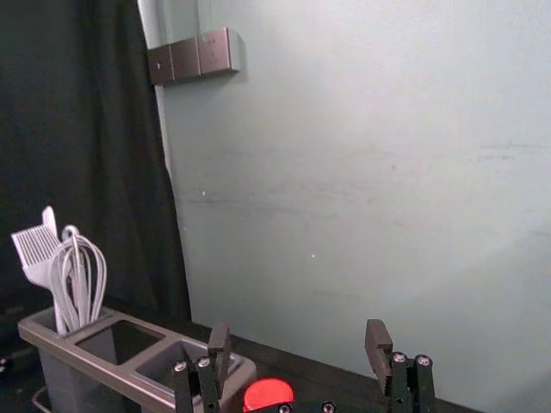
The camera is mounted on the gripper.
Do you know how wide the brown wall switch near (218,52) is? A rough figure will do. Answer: Approximately 3 in.
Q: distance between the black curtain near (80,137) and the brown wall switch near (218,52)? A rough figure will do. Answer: roughly 15 in
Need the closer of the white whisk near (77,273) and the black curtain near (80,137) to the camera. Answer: That's the white whisk.
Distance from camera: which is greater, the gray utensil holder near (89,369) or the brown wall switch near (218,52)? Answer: It would be the brown wall switch.
